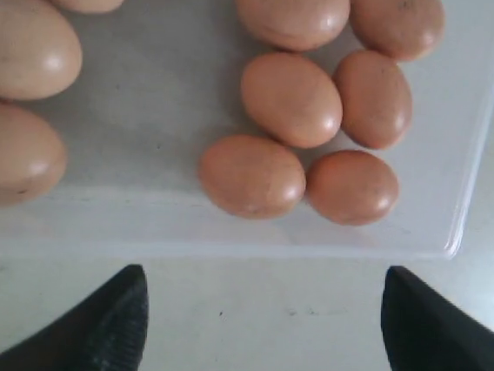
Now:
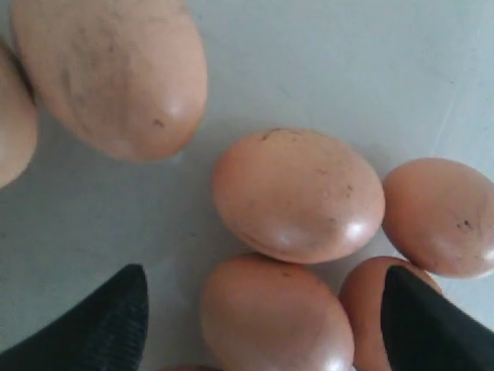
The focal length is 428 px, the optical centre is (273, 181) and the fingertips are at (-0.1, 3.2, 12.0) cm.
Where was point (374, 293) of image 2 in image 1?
[352, 71]
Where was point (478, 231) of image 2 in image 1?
[413, 9]
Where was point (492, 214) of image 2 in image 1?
out of view
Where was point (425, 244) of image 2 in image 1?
[379, 29]
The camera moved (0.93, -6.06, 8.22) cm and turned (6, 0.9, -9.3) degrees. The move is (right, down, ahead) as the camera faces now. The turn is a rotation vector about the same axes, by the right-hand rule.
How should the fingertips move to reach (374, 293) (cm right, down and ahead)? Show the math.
In image 1: (352, 71)
Lens distortion: small
Corrected for the turn = (352, 71) rotated by (-6, -0.9, 9.3) degrees = (356, 131)
Shift in y = 131 - 293 = -162 px
Pixels from centre = 131 - 181 = -50 px
Depth = (focal length * move down - pixels from centre * move ahead) / shift = (428 * (-6.06) - (-50) * 8.22) / (-162) = (-2593.68 - (-411)) / (-162) = -2182.68 / (-162) = 13.5 cm
Right of the camera = (x - centre x) * depth / focal length = (374 - 273) * 13.5 / 428 = 3.2 cm
Down from the camera = (y - centre y) * depth / focal length = (293 - 181) * 13.5 / 428 = 3.5 cm
From the fingertips = (right, down, depth) - fingertips = (3.2, 3.5, 13.5) - (-0.1, 3.2, 12.0) = (3.3, 0.3, 1.5) cm
If I closed now, would that point be between the fingertips? maybe
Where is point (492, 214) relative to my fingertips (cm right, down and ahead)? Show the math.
In image 1: out of view, so can't triangulate
Depth: about 14.7 cm
Right of the camera = (x - centre x) * depth / focal length = (492 - 273) * 14.7 / 428 = 7.5 cm
Down from the camera = (y - centre y) * depth / focal length = (214 - 181) * 14.7 / 428 = 1.1 cm
From the fingertips = (right, down, depth) - fingertips = (7.5, 1.1, 14.7) - (-0.1, 3.2, 12.0) = (7.6, -2.1, 2.7) cm
If I closed now, would that point be between the fingertips? no
